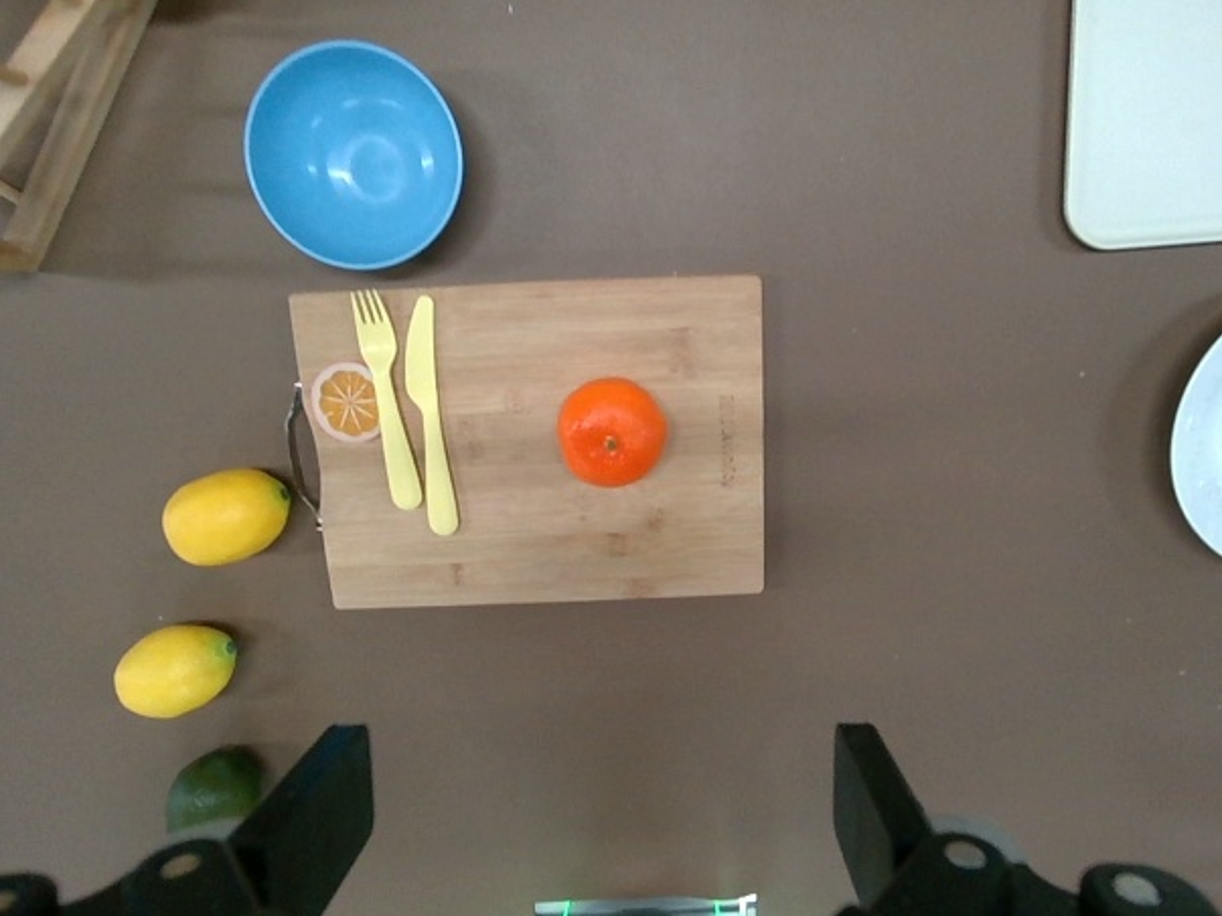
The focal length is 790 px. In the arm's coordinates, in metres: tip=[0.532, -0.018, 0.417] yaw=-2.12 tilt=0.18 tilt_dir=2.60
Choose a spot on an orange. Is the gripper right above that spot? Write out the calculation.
Orange: pixel (615, 426)
Going straight down, the gripper lands at: (638, 388)
Error right in the image ≈ -0.014 m
Error up in the image ≈ -0.021 m
Image right, in the arm's axes = (cos(yaw), sin(yaw)) = (cos(-2.12), sin(-2.12)) = (-0.522, -0.853)
Image up, in the arm's axes = (-sin(yaw), cos(yaw)) = (0.853, -0.522)
Move = error right × image right + error up × image up = -0.014 × (-0.522, -0.853) + (-0.021) × (0.853, -0.522) = (-0.011, 0.023) m
Goal = tip + move = (0.532, -0.018) + (-0.011, 0.023) = (0.521, 0.005) m
Length of the move = √((-0.011)² + 0.023²) = 0.025 m
Lined up (within 0.02 m)? 0.025 ≥ 0.02, so no
